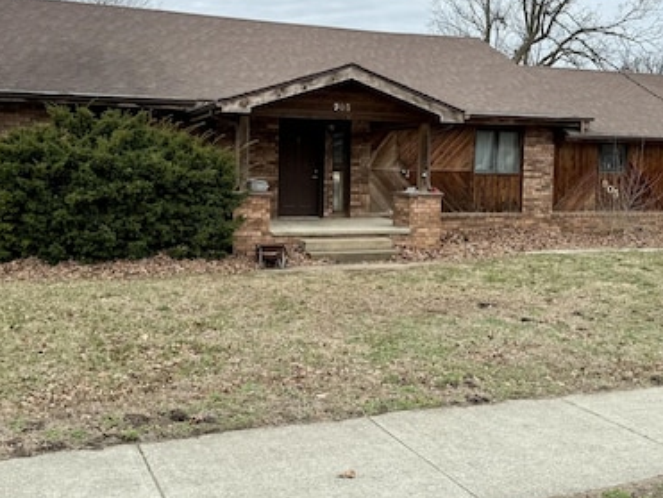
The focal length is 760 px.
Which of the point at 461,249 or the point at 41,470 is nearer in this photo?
the point at 41,470

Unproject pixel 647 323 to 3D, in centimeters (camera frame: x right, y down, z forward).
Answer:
(337, 79, 818)

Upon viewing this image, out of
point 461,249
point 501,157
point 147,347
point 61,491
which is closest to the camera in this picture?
point 61,491

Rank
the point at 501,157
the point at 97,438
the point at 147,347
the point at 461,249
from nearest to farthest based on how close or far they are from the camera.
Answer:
1. the point at 97,438
2. the point at 147,347
3. the point at 461,249
4. the point at 501,157

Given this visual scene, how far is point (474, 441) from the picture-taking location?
4.72 meters

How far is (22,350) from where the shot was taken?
652cm

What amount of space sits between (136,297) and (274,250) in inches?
121

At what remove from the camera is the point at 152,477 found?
13.4 feet

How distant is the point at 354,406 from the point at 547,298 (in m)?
4.86

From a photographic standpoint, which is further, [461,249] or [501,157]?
[501,157]

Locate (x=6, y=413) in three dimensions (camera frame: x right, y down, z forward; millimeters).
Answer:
(-2116, 1064, 5032)

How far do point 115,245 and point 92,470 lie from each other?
7.40 meters

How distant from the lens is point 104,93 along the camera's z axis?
43.6 ft

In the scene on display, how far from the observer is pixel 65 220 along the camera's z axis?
10.9m

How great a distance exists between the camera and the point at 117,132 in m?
11.1

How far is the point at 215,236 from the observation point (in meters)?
11.9

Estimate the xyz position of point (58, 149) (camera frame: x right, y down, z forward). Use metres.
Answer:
(-3.91, -1.44, 10.83)

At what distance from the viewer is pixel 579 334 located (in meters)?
7.60

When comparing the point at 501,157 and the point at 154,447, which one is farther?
the point at 501,157

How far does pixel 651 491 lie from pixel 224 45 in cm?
1458

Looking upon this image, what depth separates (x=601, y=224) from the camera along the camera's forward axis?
1719 centimetres

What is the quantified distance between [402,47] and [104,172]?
10.3 meters

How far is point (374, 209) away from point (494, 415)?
37.7ft
